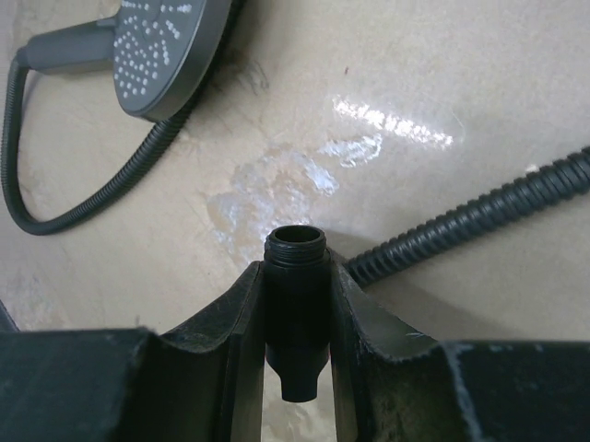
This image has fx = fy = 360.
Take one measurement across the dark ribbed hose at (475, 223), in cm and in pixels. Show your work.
True size: about 1.3 cm
Edge pixels: (466, 203), (480, 235)
Size in the image = sqrt((480 - 466)^2 + (235 - 203)^2) = 35 px
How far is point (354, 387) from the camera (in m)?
0.070
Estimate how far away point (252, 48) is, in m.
0.199
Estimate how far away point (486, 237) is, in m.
0.136
